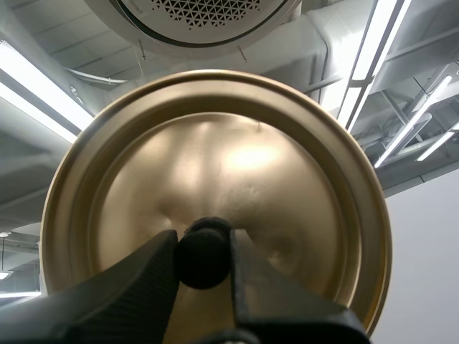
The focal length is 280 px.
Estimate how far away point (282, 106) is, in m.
0.146
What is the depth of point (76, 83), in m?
1.981
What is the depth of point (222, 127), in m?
0.151
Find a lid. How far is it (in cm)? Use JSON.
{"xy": [232, 146], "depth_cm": 15.0}
